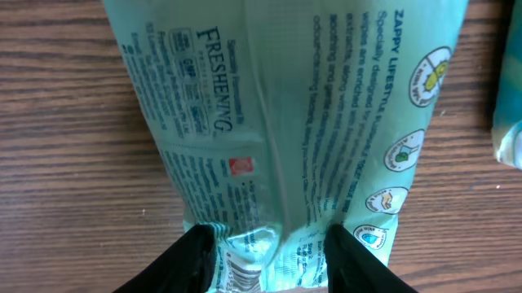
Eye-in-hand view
Operator: Relative to the claw's center line in the wrist camera, how far up or down is the green packet at pixel (287, 85)?
A: down by 5.8 cm
B: up by 5.8 cm
Robot: B
Operator: How far do I shift left or right to line up with the green packet at pixel (287, 85)?
Robot: Right by 0.7 cm
